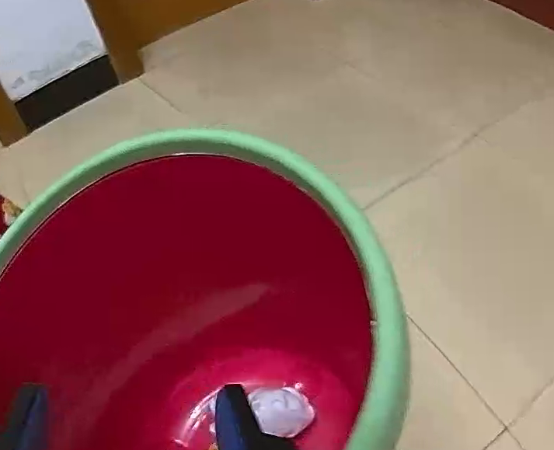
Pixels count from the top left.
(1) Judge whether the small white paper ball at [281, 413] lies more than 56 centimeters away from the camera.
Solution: Nope
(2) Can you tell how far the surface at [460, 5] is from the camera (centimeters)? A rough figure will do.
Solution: It's about 167 centimeters away.
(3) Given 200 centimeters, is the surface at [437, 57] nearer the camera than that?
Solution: Yep
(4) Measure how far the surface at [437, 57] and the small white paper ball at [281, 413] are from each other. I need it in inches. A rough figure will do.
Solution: About 52 inches.
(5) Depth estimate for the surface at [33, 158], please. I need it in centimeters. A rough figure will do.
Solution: It's roughly 129 centimeters from the lens.
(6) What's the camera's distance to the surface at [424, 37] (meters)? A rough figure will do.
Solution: It's 1.49 meters away.
